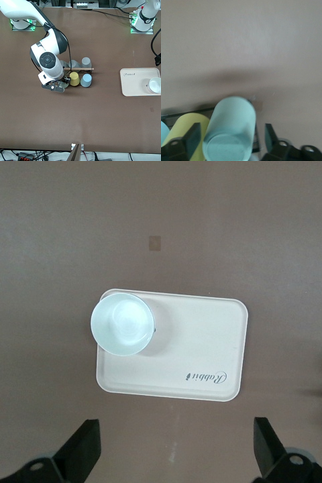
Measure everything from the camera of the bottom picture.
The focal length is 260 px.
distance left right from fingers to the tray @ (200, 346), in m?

right: 0.021m

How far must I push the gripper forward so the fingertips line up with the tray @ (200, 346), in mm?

388mm

